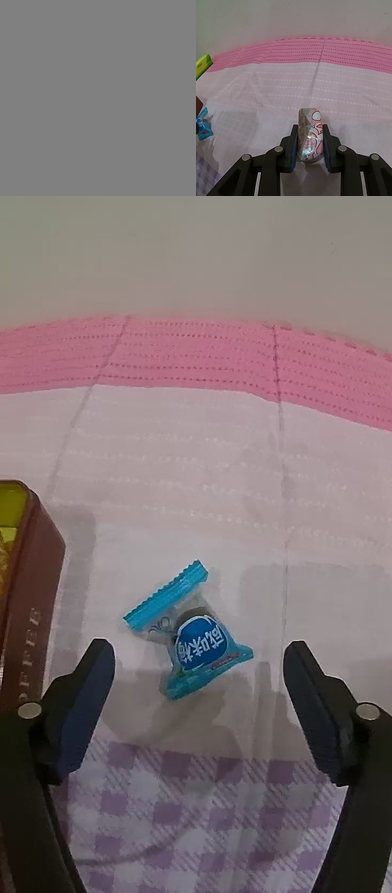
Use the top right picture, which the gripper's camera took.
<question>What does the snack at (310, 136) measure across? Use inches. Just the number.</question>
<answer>0.9</answer>
